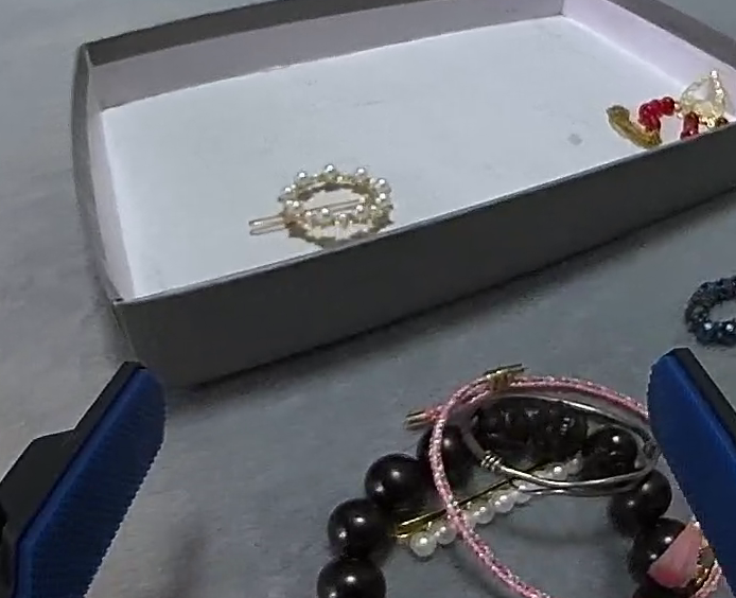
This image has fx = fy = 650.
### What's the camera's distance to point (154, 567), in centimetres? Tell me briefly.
Point (154, 567) appears at a camera distance of 14.0 centimetres.

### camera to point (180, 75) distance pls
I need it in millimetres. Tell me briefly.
Measured from the camera, point (180, 75) is 302 millimetres away.

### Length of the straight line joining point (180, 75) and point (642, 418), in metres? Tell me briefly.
Measured in 3D, the distance from point (180, 75) to point (642, 418) is 0.259 metres.

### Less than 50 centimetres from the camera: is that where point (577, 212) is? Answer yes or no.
yes

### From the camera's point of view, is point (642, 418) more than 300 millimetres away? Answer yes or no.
no

